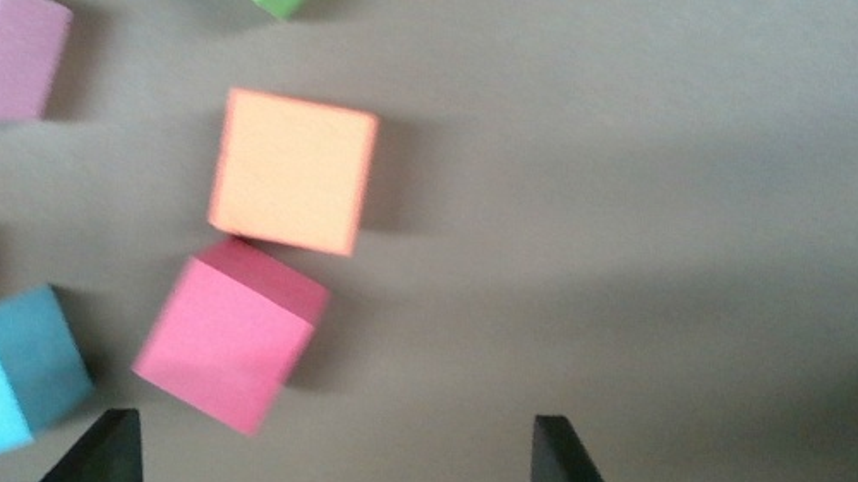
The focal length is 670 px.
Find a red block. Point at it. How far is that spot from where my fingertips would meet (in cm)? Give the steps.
Where the fingertips would meet: pixel (337, 449), depth ≈ 16.4 cm
Red block: pixel (235, 331), depth ≈ 29.0 cm
Ahead = object depth − fingertip depth = 29.0 − 16.4 = 12.6 cm
Right of the fingertips ≈ -5.2 cm
Down from the fingertips ≈ -0.4 cm
Total distance = √(ahead² + right² + down²) = √(12.6² + (-5.2)² + (-0.4)²) = 13.6 cm
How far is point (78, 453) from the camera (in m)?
0.13
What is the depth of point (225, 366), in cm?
29.2
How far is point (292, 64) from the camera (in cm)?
33.3
